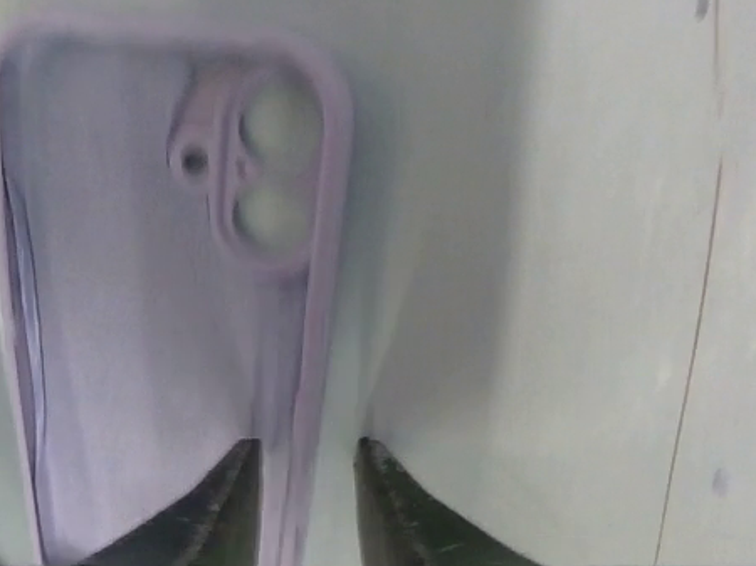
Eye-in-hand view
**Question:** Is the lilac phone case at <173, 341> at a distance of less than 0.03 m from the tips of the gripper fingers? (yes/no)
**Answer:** No

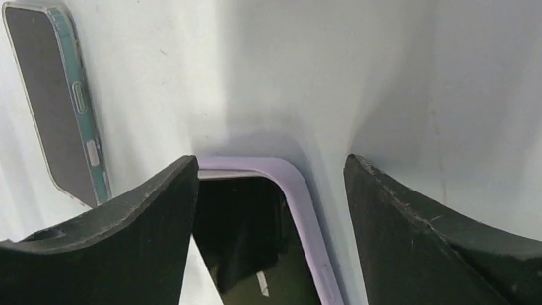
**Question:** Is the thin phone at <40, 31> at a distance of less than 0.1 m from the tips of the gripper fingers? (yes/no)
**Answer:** No

